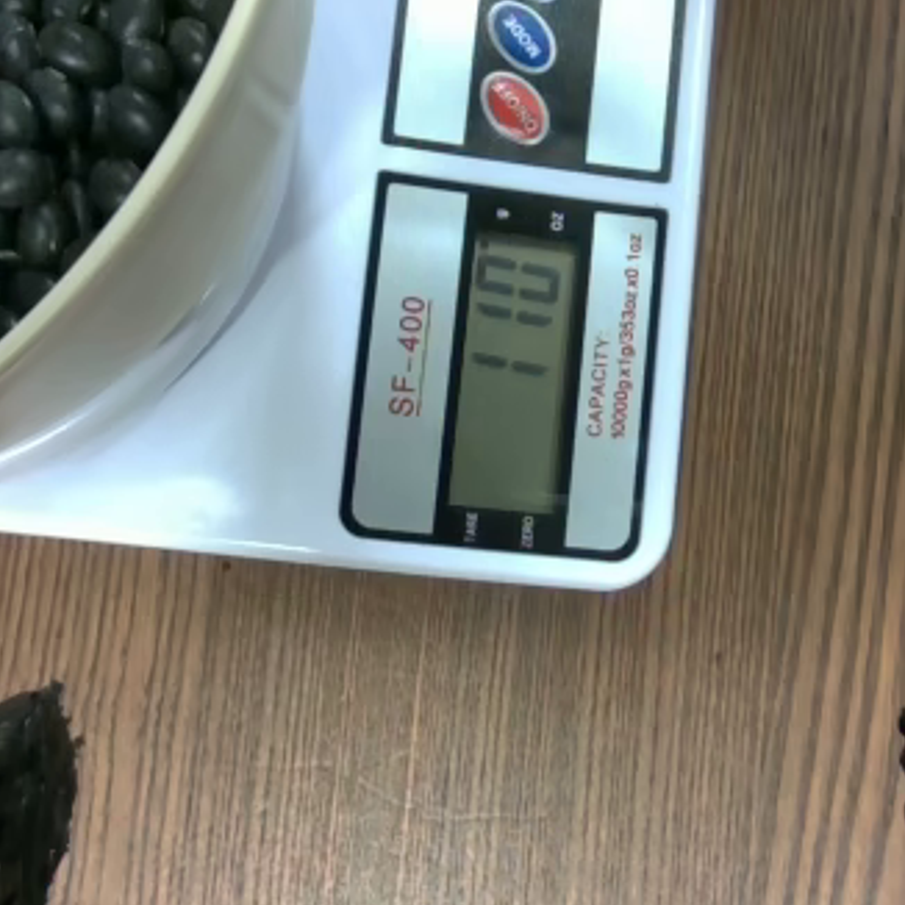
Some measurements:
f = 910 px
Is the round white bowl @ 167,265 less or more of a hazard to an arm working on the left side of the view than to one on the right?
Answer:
More
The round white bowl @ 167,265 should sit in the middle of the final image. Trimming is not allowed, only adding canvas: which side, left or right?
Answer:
Left
